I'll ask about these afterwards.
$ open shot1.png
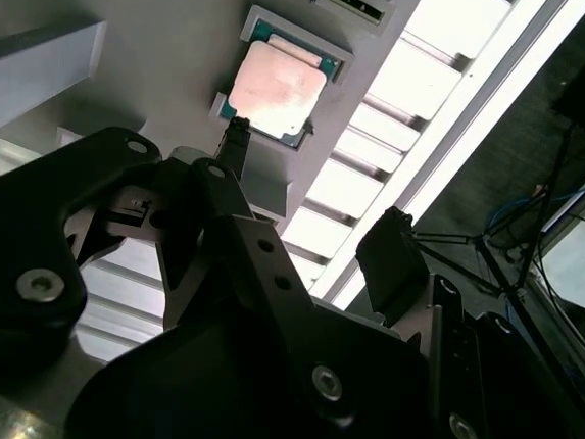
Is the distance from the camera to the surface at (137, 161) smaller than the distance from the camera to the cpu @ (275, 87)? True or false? True
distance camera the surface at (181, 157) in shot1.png 11.7 cm
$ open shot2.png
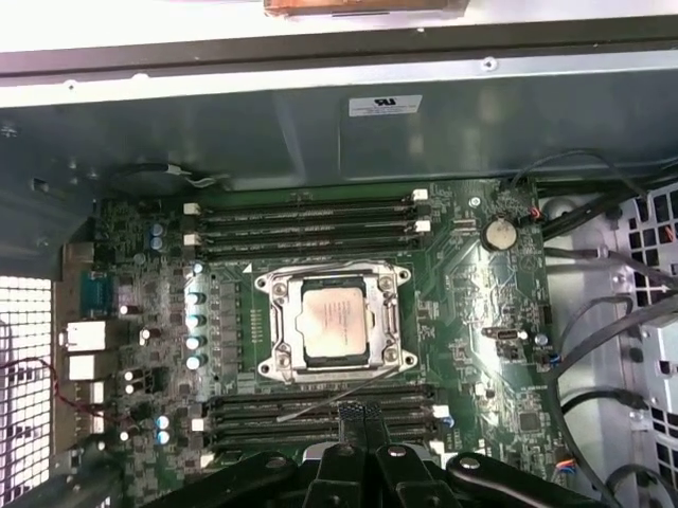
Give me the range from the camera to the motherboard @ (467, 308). 27.7 cm
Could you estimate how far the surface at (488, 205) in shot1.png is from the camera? 127.2 cm
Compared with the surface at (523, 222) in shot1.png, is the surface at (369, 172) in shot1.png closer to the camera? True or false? True
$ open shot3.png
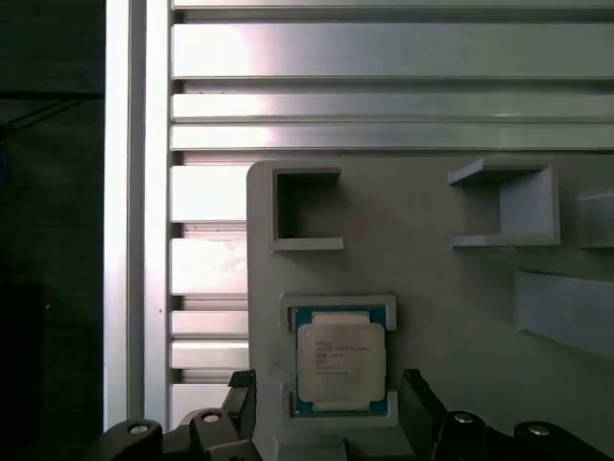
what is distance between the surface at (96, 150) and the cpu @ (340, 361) 110.6 cm
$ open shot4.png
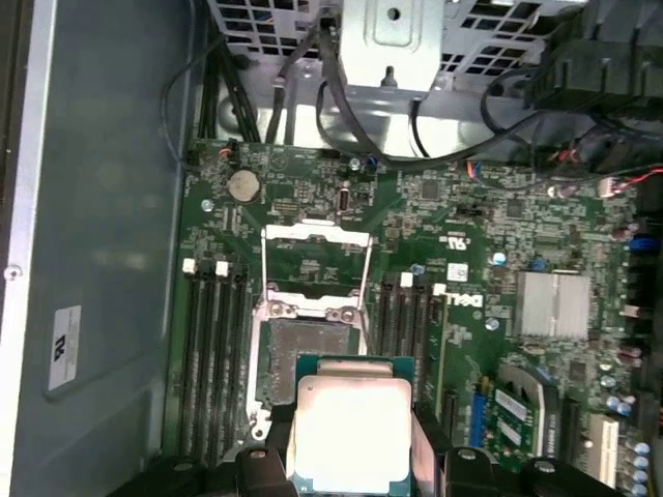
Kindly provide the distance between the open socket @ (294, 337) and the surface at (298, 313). 1.6 cm
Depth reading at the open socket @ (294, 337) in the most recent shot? 26.8 cm
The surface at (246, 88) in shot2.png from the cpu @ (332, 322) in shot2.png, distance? 16.5 cm
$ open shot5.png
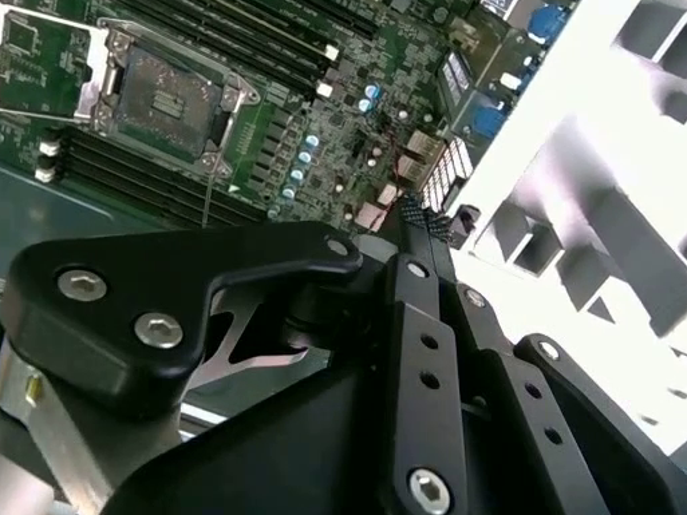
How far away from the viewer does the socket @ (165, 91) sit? 33.9 cm
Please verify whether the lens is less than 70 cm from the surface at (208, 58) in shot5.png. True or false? True
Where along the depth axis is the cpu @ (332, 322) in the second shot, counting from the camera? 26.8 cm
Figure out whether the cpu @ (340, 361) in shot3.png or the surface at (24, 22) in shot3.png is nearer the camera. The cpu @ (340, 361) in shot3.png
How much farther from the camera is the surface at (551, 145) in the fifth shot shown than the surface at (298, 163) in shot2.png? 11.3 cm
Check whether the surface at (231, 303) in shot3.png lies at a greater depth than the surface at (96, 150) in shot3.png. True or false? False
